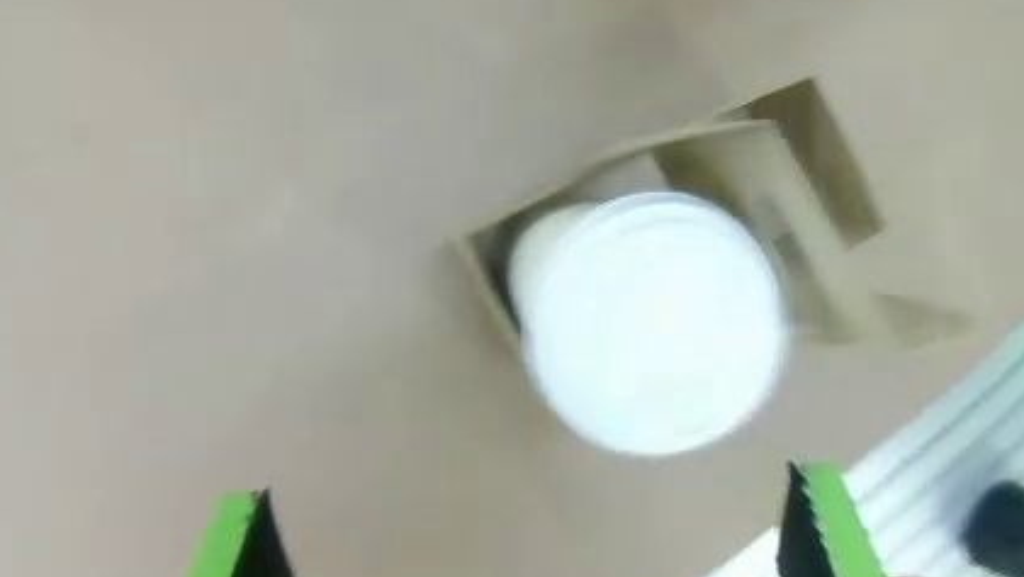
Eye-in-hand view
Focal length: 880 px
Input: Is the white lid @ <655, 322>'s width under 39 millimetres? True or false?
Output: false
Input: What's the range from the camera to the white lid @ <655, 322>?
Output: ~290 millimetres
